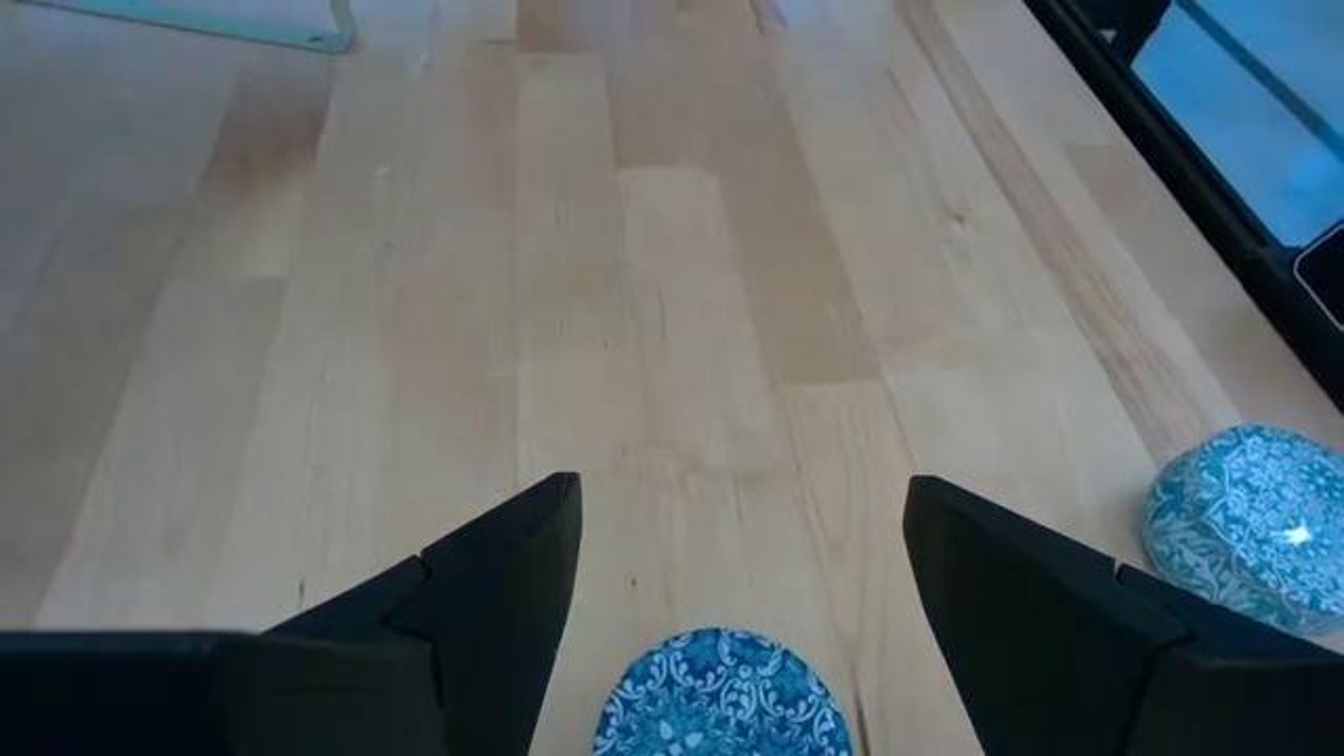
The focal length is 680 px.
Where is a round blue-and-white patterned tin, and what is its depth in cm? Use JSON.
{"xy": [725, 694], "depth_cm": 16.8}
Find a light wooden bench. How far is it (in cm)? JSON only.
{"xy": [694, 316], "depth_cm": 28.4}
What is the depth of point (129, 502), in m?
0.225
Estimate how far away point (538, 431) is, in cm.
24.9
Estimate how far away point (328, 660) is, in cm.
4.4
